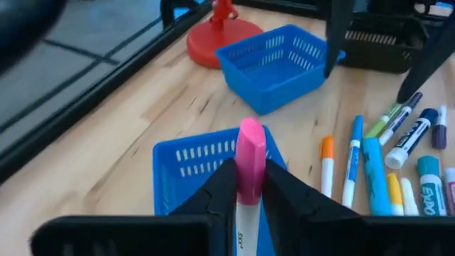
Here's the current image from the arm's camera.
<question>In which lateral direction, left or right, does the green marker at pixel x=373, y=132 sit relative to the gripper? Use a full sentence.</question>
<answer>In the photo, the green marker at pixel x=373, y=132 is found to the right of the gripper.</answer>
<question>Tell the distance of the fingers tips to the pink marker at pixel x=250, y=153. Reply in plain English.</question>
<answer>Distance from the fingertips to the pink marker at pixel x=250, y=153: 2.2 centimetres.</answer>
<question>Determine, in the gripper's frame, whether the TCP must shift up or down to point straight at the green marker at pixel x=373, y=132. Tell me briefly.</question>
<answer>Move the gripper down.</answer>
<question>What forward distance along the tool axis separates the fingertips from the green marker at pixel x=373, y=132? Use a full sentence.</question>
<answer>To be level with the green marker at pixel x=373, y=132, the gripper must still advance 17.4 centimetres.</answer>
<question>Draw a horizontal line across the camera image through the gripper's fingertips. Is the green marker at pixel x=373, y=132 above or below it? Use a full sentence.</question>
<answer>In the camera image, the green marker at pixel x=373, y=132 is above the gripper's fingertips.</answer>
